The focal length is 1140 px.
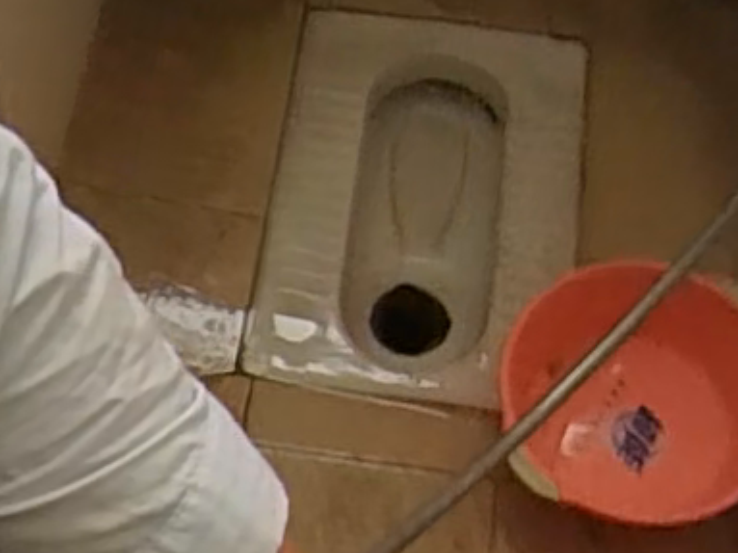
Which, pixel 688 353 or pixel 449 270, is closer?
pixel 688 353

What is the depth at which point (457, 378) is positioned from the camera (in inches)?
51.64

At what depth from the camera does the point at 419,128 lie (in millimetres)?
1517

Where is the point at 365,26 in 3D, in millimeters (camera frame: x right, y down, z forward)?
(-5, -320, 1463)

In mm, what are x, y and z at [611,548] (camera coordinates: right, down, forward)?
(257, 288, 1215)

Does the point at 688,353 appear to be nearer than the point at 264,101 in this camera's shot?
Yes

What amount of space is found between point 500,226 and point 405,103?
0.705ft

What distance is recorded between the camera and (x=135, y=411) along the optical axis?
0.310m

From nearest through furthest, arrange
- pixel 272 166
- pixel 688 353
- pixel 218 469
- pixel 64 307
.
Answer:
1. pixel 64 307
2. pixel 218 469
3. pixel 688 353
4. pixel 272 166

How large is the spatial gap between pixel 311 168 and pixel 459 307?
0.262 m

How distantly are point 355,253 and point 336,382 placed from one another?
26.6 cm

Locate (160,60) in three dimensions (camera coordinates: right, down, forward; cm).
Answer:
(-27.6, -28.6, 150.6)

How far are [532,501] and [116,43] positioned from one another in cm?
82.5

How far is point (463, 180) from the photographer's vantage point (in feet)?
4.888

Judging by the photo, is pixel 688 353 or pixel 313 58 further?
pixel 313 58

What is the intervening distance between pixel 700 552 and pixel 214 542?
0.957m

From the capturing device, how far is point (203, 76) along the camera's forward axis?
1.489 meters

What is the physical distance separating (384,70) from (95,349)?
1.188 metres

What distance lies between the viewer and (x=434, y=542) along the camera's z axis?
1.276 m

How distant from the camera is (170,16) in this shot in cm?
149.6

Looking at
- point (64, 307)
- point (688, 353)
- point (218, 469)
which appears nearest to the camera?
point (64, 307)

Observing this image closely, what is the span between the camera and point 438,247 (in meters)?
1.482

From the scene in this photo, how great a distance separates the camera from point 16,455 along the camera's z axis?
29.2cm
